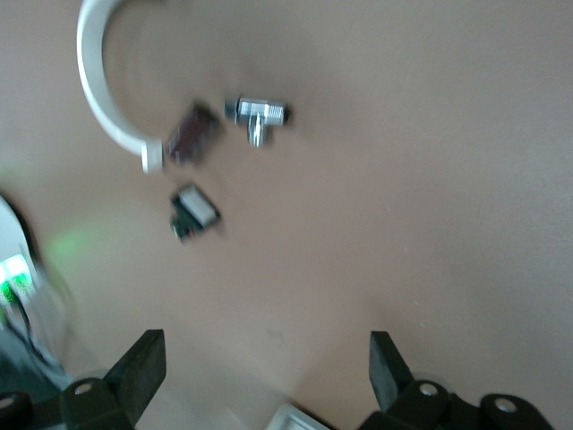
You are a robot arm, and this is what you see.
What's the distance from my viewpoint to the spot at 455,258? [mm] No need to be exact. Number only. 311
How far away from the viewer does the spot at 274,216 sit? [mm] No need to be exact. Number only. 365
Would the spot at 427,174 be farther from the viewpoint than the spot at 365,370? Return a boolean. False
